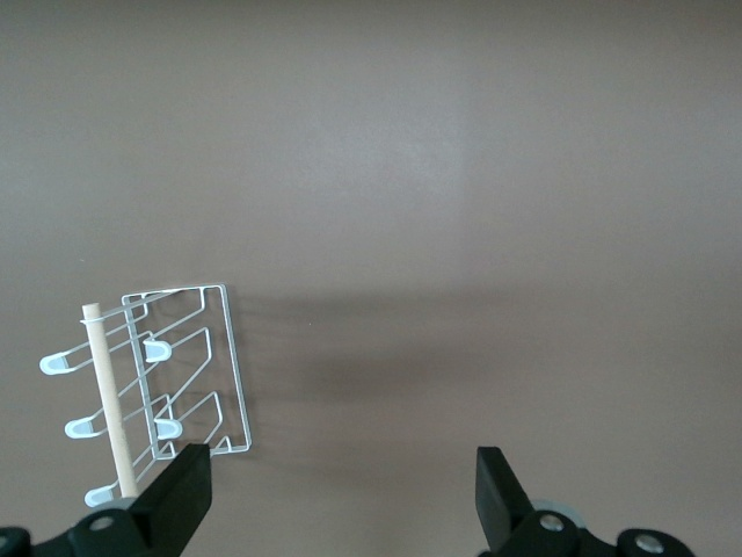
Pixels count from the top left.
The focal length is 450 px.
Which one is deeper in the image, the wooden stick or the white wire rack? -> The white wire rack
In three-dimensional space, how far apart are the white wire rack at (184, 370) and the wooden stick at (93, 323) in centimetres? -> Approx. 19.9cm
